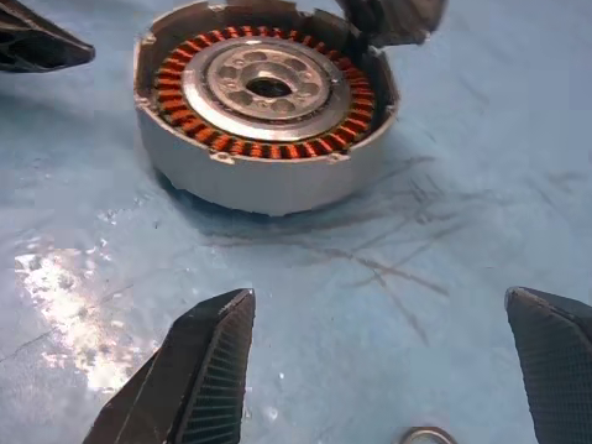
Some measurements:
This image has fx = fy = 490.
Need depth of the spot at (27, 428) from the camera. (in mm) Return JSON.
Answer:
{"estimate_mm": 131}
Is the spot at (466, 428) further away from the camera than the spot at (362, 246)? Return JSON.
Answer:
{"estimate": false}
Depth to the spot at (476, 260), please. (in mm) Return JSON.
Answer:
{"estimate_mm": 183}
